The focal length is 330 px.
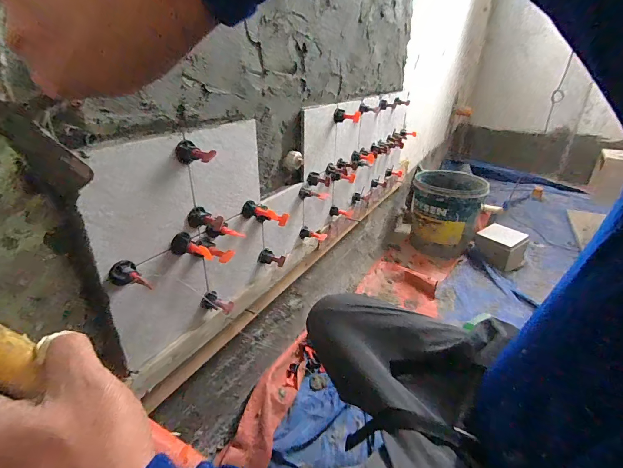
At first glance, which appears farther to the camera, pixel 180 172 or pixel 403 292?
pixel 403 292

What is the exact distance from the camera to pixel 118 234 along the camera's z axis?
1.303 ft

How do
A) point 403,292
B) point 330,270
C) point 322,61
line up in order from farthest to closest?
point 403,292, point 330,270, point 322,61

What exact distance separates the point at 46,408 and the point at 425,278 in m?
1.259

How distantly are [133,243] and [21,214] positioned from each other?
0.112m

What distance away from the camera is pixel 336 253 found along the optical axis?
3.569ft

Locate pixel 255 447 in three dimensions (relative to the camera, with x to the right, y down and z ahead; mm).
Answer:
(-119, 452, 705)

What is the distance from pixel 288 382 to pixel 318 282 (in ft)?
0.977

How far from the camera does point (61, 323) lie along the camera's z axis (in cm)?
38.6

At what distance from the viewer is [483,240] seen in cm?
145.5

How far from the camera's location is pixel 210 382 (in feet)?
2.216

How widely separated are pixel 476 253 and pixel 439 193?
0.342m

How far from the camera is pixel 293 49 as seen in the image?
623 mm

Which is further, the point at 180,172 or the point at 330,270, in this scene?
the point at 330,270

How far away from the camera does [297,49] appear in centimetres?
63.4

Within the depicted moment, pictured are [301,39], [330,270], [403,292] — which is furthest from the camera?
[403,292]

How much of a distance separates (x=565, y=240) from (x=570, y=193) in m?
0.864

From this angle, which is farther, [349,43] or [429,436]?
[349,43]

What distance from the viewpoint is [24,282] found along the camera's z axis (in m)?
0.348

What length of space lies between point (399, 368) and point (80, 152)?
0.498 metres

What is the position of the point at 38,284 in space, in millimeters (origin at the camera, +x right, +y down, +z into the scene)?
(-295, 54, 359)

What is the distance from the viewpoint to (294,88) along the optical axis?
2.151ft

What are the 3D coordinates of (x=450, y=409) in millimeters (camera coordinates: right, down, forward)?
(188, 236, 447)
